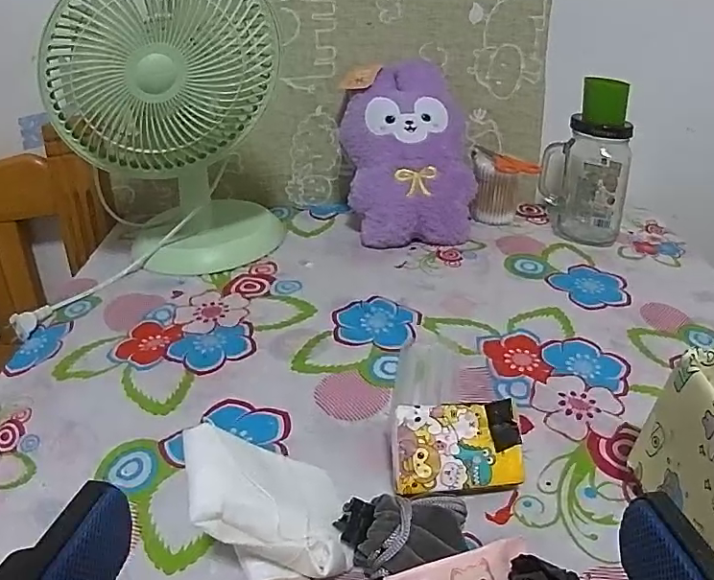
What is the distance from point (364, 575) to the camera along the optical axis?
27.9cm

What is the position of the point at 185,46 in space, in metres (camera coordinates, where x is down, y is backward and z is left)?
(-0.204, -0.449, 0.143)

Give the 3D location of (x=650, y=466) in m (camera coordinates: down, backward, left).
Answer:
(0.100, -0.299, -0.169)

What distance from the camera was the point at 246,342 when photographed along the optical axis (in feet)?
1.563

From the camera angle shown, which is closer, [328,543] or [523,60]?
[328,543]

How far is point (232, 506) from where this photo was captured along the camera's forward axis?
9.81 inches

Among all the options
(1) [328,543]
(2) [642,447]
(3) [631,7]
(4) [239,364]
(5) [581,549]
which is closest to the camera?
(1) [328,543]

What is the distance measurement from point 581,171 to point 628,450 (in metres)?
0.360

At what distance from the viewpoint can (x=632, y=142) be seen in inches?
28.74

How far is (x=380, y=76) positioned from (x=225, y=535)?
54.9cm

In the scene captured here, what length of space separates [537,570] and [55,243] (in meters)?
0.735

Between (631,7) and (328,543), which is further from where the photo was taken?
(631,7)

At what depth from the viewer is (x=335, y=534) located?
273 millimetres

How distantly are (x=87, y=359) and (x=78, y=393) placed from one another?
0.045 metres

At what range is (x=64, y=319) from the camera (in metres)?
0.508

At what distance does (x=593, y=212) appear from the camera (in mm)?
619

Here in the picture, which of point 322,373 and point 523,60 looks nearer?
point 322,373

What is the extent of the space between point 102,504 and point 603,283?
21.53 inches

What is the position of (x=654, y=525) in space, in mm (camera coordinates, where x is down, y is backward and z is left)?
(42, -90, -53)

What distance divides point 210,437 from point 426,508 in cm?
11.5

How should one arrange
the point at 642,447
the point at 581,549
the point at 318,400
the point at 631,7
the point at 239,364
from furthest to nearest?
the point at 631,7
the point at 239,364
the point at 318,400
the point at 642,447
the point at 581,549

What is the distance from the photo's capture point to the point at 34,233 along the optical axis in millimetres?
736

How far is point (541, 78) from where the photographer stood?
69.0 centimetres
